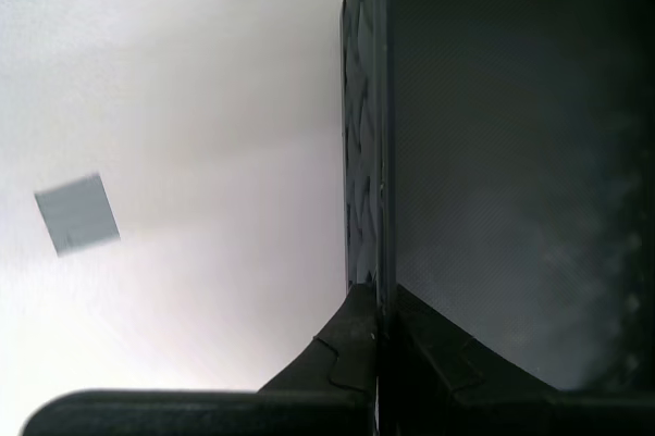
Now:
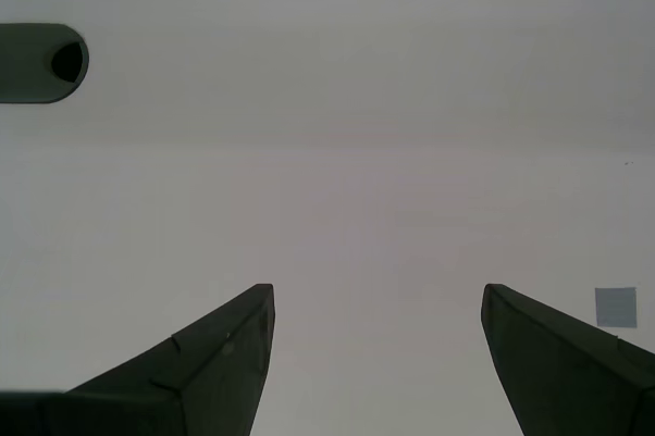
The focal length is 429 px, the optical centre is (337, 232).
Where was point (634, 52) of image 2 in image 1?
out of view
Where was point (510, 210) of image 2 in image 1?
out of view
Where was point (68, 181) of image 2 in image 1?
out of view
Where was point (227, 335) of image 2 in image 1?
on the gripper
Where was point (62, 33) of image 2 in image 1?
out of view
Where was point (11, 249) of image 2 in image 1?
out of view
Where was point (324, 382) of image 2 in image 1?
out of view
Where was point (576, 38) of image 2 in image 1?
out of view
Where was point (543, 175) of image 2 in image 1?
out of view
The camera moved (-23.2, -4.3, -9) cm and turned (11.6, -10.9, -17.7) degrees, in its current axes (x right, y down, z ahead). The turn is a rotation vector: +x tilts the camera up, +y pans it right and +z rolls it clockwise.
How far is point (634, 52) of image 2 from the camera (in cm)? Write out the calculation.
In image 1: out of view, so can't triangulate
Depth ~ 25.6 cm
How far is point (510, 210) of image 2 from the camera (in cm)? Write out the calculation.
In image 1: out of view, so can't triangulate
Depth ~ 25.1 cm
